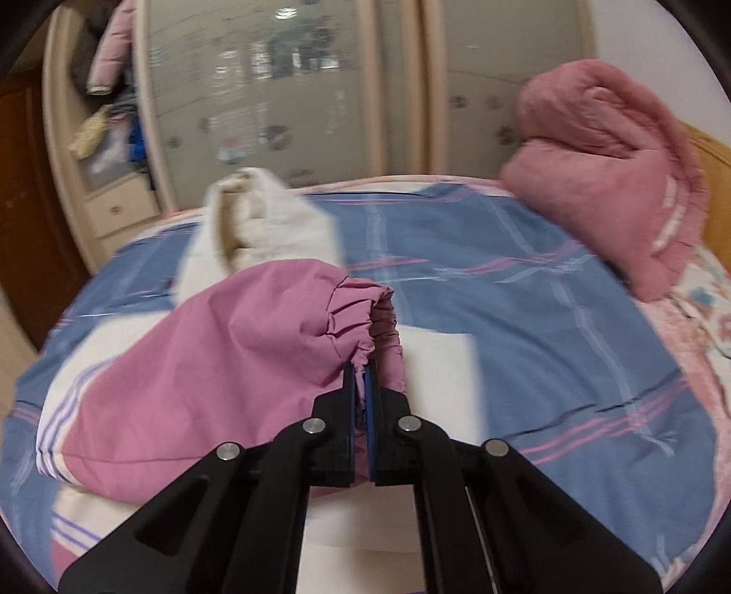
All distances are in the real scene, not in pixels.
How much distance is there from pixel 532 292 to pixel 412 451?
41.0cm

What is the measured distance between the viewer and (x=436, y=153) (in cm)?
87.9

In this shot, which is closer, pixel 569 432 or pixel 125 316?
pixel 569 432

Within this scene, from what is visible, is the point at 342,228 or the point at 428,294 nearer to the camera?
the point at 428,294

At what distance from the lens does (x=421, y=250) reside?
0.502 m

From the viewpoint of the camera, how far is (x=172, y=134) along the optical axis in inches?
26.98

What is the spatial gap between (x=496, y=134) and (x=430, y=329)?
913mm

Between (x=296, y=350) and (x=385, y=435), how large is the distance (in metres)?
0.069

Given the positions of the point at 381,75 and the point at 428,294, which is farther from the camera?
the point at 381,75

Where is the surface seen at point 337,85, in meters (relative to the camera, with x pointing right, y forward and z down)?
(-0.076, 0.697, -0.670)

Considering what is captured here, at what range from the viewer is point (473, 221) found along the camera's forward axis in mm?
596

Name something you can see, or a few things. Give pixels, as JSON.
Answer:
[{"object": "rolled pink quilt", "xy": [603, 169]}]

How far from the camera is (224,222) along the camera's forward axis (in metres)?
0.367

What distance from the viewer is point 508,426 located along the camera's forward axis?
0.234 metres

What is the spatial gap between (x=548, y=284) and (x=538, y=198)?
1.122 feet

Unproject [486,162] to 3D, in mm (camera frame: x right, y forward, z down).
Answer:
(474, 908, -517)

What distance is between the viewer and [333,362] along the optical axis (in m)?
0.125

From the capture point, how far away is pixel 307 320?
132mm
